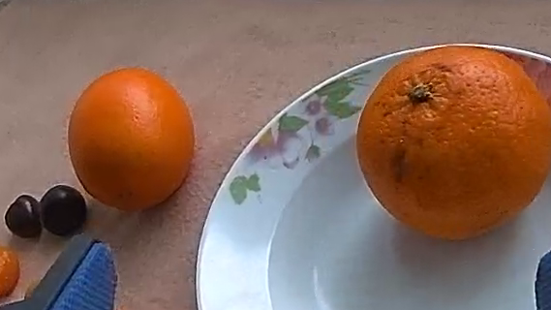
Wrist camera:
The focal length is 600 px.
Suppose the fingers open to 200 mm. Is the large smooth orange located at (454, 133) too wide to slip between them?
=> no
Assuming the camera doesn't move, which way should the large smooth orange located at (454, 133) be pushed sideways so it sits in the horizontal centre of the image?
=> left
